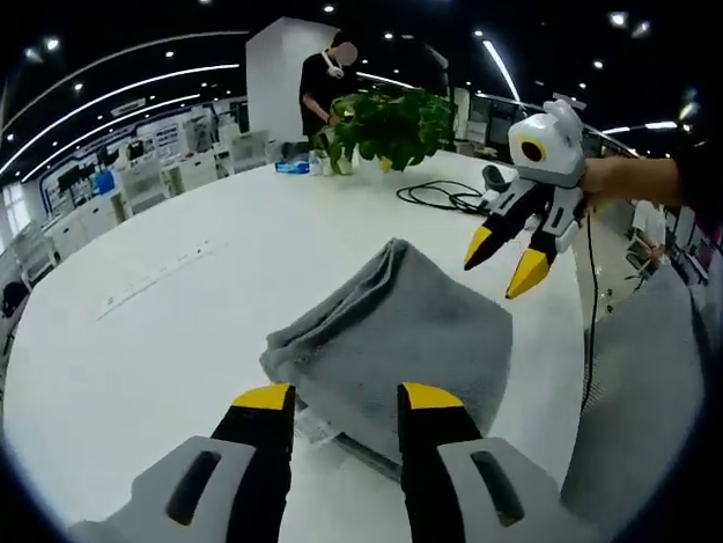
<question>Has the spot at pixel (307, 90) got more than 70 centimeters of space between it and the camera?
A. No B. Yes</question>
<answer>B. Yes</answer>
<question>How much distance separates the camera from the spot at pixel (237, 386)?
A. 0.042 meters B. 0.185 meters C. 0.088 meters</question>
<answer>B. 0.185 meters</answer>
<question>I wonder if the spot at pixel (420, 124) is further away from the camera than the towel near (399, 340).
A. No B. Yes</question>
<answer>B. Yes</answer>
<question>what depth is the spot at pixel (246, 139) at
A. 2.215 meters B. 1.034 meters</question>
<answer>A. 2.215 meters</answer>
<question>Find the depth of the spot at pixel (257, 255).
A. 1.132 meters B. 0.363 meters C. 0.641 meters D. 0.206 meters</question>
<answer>B. 0.363 meters</answer>
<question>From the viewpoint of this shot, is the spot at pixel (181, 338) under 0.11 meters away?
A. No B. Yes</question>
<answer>A. No</answer>
